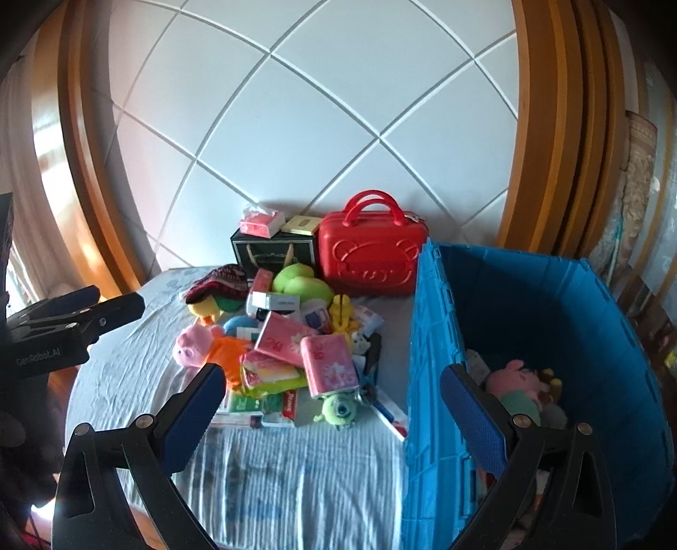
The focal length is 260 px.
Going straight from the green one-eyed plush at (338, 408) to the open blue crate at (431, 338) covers 26.3 cm.
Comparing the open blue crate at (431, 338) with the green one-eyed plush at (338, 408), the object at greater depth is the green one-eyed plush.
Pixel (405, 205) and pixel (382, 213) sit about 16.4 cm from each other.
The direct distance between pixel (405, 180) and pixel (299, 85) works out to 44.1 cm.
